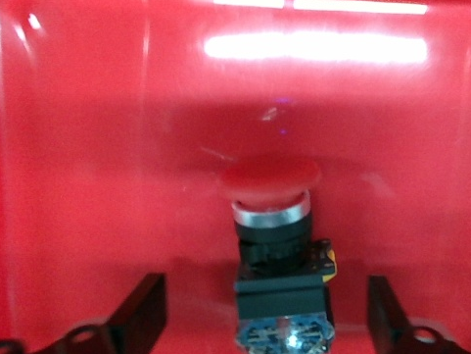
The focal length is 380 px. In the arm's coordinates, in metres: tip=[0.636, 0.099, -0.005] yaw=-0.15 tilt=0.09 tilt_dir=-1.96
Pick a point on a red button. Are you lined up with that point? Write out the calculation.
Red button: at (273, 246)
Spot straight below the gripper: (267, 286)
Error right in the picture ≈ 0.005 m
Error up in the picture ≈ 0.032 m
Picture right, in the arm's axes = (cos(yaw), sin(yaw)) = (cos(-0.15), sin(-0.15)) = (0.989, -0.149)
Picture up, in the arm's axes = (-sin(yaw), cos(yaw)) = (0.149, 0.989)
Move = error right × picture right + error up × picture up = 0.005 × (0.989, -0.149) + 0.032 × (0.149, 0.989) = (0.010, 0.031) m
Goal = tip + move = (0.636, 0.099) + (0.010, 0.031) = (0.646, 0.130) m
Length of the move = √(0.010² + 0.031²) = 0.033 m
Lined up (within 0.02 m)? 0.033 ≥ 0.02, so no
